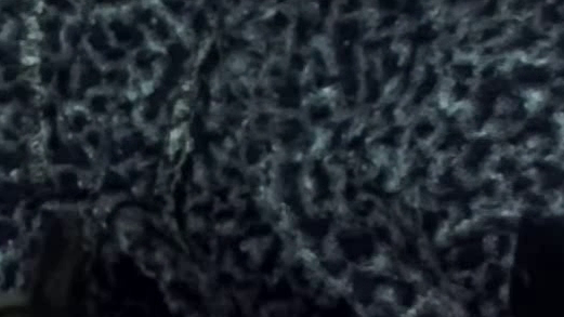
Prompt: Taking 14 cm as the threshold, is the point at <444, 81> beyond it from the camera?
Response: Yes

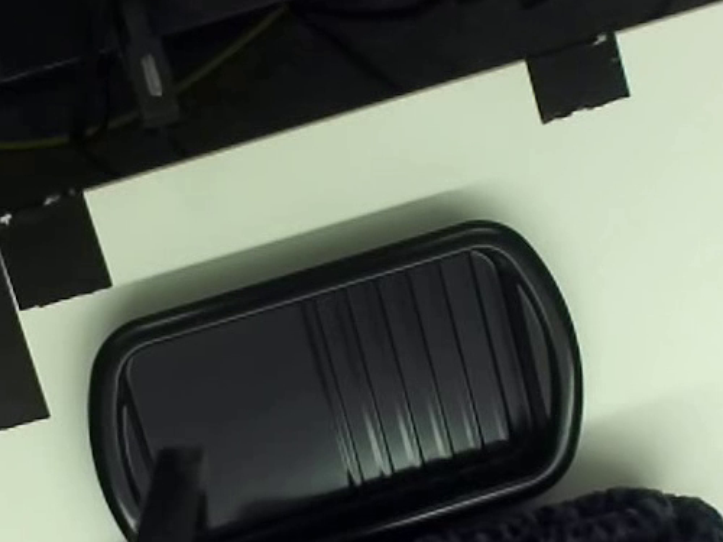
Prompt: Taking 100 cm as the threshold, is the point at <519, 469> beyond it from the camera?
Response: No

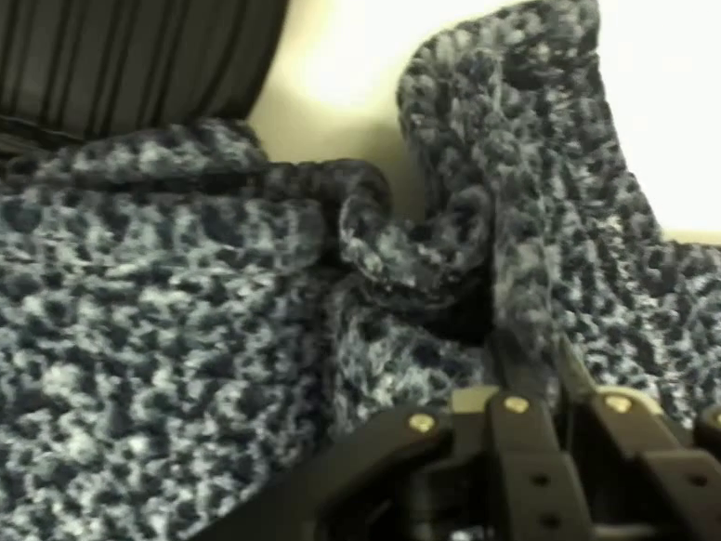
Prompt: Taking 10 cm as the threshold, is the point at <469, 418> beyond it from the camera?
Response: Yes

